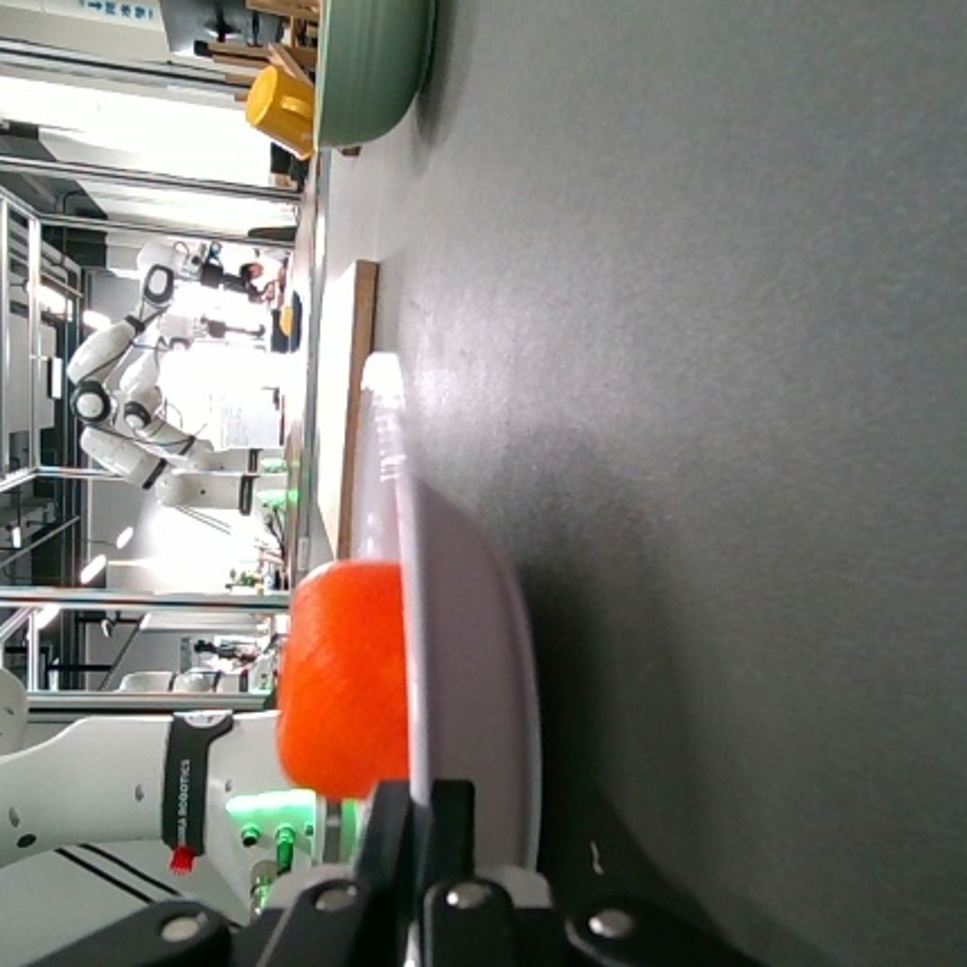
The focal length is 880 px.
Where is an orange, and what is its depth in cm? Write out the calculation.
Pixel: (348, 679)
Endpoints: (342, 562), (342, 799)
Apparent span = 799 − 562 = 237 px
Real span ≈ 6.0 cm
Depth = focal length × real span / apparent span = 880 × 6.0 / 237 = 22.3 cm
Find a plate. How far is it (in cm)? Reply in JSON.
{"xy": [476, 641], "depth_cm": 17.4}
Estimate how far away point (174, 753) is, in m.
0.759
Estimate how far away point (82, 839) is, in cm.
74.3
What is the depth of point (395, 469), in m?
0.198
